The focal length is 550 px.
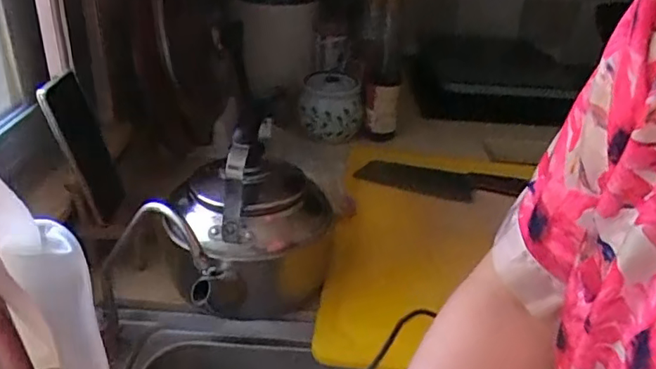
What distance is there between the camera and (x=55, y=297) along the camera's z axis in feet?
0.727

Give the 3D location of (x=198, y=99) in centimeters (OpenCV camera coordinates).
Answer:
(-23.5, -15.5, 99.2)

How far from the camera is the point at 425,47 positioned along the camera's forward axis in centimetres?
127.6

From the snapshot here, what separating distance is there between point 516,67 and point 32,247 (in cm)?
145.0

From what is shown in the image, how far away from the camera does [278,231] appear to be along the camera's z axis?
550 mm

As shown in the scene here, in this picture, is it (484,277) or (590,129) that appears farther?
(484,277)

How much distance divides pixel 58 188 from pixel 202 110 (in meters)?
0.443

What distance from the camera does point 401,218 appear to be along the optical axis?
0.760 meters

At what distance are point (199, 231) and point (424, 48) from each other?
866mm

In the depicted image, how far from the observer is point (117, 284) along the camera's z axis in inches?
24.62

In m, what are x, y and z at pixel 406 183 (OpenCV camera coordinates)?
(0.122, -0.001, 0.854)

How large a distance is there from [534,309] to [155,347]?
0.421 metres

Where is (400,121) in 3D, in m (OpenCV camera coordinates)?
(0.134, -0.115, 1.006)

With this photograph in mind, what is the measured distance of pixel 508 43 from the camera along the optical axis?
147.3 centimetres

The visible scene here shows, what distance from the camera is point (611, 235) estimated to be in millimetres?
262

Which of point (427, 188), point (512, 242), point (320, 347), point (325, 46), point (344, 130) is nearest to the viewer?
point (512, 242)

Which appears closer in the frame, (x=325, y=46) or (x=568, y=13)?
(x=325, y=46)

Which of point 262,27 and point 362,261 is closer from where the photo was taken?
point 362,261

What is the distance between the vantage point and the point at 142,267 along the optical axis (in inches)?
26.59

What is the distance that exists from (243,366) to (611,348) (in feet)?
1.939

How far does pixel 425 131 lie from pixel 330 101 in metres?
0.211

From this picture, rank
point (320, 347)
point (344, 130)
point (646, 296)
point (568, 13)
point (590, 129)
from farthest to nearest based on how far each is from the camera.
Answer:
point (568, 13) → point (344, 130) → point (320, 347) → point (590, 129) → point (646, 296)

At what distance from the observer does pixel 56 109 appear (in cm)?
57.3
